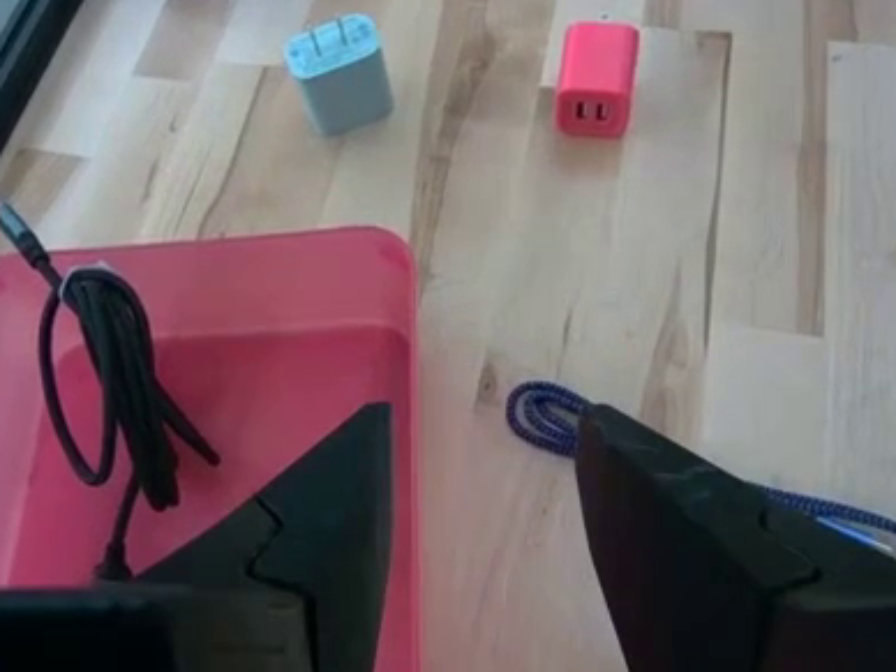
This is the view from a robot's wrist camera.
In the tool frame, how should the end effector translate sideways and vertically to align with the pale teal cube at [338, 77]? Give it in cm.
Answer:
Left: 4.8 cm, then up: 3.7 cm.
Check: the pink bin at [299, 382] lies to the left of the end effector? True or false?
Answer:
True.
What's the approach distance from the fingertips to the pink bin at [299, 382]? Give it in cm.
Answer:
18.8 cm.
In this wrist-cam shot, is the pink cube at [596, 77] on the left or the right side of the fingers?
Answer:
Right.
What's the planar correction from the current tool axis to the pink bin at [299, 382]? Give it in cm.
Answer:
Left: 6.1 cm, then down: 8.3 cm.
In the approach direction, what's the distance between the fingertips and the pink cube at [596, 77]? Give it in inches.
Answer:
9.4 in.
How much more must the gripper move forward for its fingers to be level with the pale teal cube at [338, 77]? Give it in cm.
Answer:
25.5 cm.
